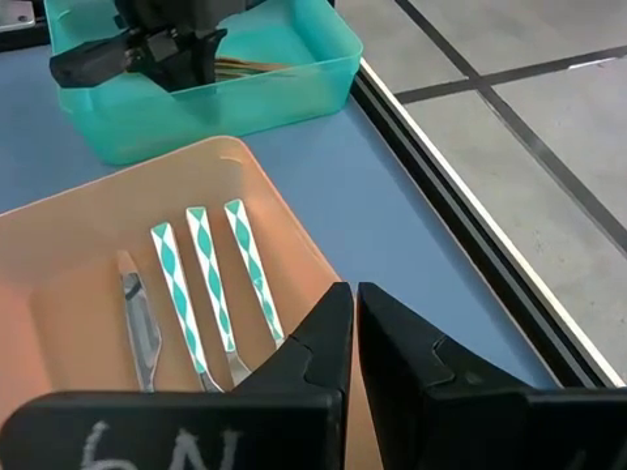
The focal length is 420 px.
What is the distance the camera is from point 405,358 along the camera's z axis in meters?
0.07

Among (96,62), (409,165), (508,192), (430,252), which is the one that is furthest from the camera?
(508,192)

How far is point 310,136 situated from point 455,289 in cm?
19.7

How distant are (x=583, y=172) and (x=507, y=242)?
146.1cm

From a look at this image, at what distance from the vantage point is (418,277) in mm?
326

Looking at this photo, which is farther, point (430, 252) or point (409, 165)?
point (409, 165)

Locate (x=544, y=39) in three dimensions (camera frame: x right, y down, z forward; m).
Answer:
(1.103, -0.933, 1.992)

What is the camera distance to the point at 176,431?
34 millimetres

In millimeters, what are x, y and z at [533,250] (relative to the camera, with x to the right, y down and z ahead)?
(693, 47, 1319)

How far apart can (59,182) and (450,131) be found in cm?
147.7

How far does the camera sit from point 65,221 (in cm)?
28.9

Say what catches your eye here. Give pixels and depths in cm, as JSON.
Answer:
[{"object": "orange bin", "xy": [64, 263], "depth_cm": 31.0}]

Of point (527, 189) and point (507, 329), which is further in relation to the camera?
point (527, 189)

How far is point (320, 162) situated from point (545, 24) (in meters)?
2.26

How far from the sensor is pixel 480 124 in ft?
5.36

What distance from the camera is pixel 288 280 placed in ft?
1.03

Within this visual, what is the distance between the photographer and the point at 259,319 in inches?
11.83

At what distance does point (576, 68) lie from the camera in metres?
1.87
